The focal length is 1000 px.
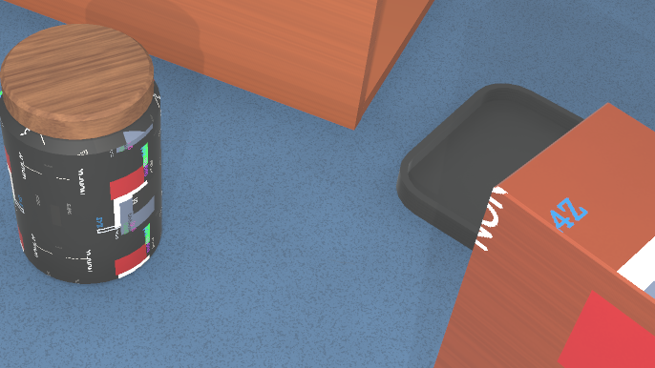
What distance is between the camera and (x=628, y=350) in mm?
274

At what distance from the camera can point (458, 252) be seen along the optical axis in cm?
56.2

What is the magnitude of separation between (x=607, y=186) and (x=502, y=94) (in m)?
0.37

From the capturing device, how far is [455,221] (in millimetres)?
560

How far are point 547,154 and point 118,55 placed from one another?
0.791ft

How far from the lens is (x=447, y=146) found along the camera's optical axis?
61.7cm

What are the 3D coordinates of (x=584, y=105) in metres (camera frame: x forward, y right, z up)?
(0.664, 0.171, 0.052)

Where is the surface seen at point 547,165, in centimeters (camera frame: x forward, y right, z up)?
(29.0, 6.4, 0.5)

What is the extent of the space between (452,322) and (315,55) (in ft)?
0.98

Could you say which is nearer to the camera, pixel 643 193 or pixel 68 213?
pixel 643 193

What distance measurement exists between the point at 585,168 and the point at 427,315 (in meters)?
0.25

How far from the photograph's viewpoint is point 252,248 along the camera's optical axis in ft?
1.80

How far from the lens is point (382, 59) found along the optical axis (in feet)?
2.15

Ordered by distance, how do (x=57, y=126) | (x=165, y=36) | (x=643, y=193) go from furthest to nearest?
1. (x=165, y=36)
2. (x=57, y=126)
3. (x=643, y=193)

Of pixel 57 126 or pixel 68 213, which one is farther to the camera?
pixel 68 213

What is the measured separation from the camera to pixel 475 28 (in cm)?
71.1

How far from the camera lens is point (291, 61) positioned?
1.988 feet
